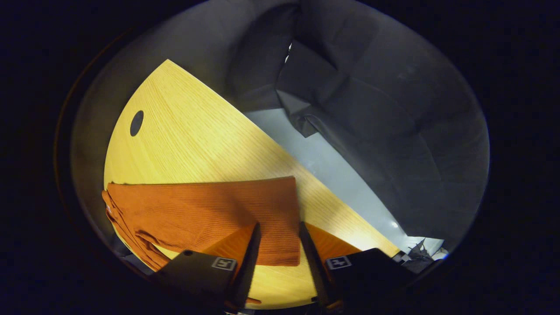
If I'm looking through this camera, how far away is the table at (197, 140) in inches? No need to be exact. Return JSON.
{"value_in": 5}
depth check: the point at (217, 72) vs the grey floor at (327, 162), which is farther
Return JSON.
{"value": "grey floor at (327, 162)"}
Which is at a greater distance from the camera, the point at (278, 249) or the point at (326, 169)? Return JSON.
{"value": "point at (326, 169)"}
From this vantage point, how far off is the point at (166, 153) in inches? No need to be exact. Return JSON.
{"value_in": 5}
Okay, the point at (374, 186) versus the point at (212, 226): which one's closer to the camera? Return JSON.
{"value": "point at (212, 226)"}
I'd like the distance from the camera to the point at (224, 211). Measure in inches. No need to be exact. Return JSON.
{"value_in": 5}
